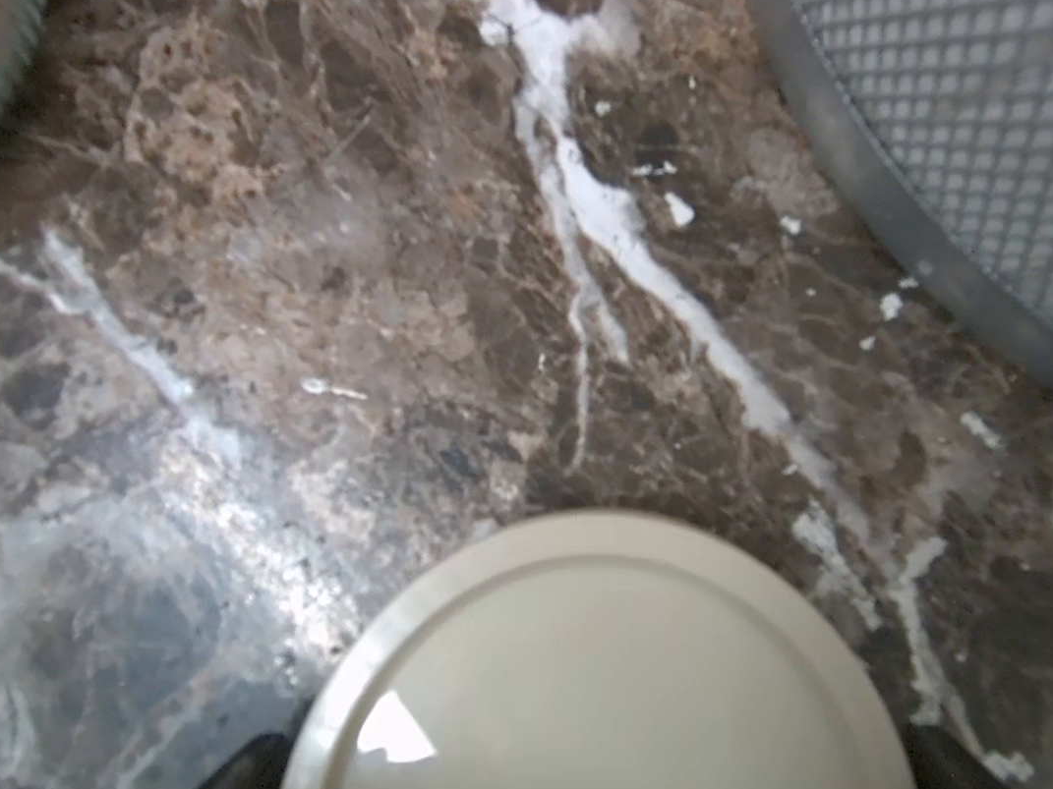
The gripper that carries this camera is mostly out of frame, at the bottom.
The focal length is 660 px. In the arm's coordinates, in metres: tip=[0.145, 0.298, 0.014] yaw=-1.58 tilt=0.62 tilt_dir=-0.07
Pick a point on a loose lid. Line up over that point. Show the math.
Loose lid: pixel (599, 703)
Going straight down, the gripper lands at: (603, 768)
Gap right in the picture ≈ -0.001 m
Gap up in the picture ≈ 0.011 m
Picture right, in the arm's axes = (cos(yaw), sin(yaw)) = (cos(-1.58), sin(-1.58)) = (-0.009, -1.000)
Picture up, in the arm's axes = (-sin(yaw), cos(yaw)) = (1.000, -0.009)
Move = gap right × picture right + gap up × picture up = -0.001 × (-0.009, -1.000) + 0.011 × (1.000, -0.009) = (0.011, 0.001) m
Goal = tip + move = (0.145, 0.298) + (0.011, 0.001) = (0.156, 0.299) m
Length of the move = √(0.011² + 0.001²) = 0.011 m
Lined up before moving (within 0.02 m)? 0.011 < 0.02, so yes
